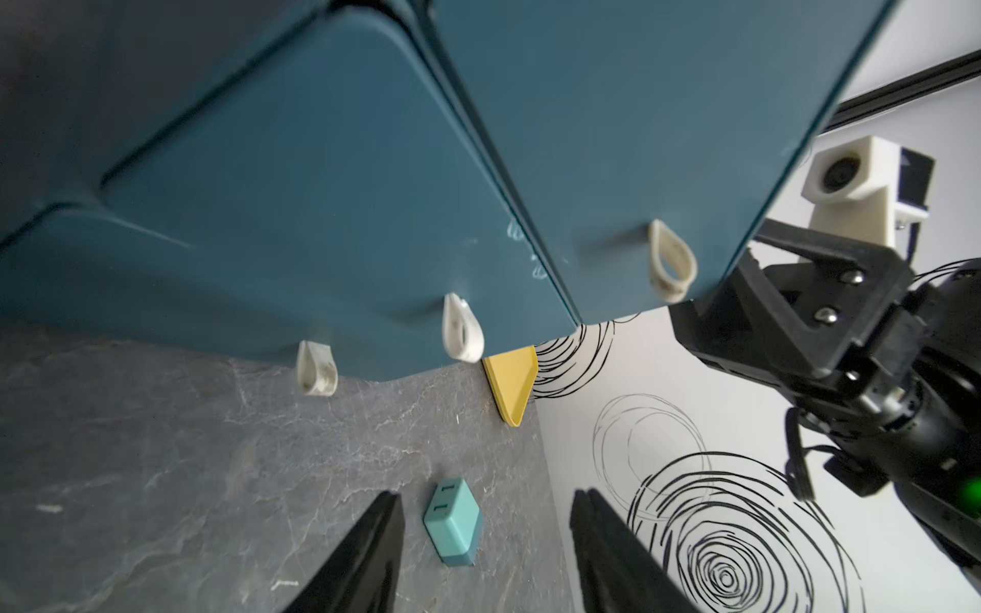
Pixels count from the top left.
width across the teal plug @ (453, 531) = 1.8 inches
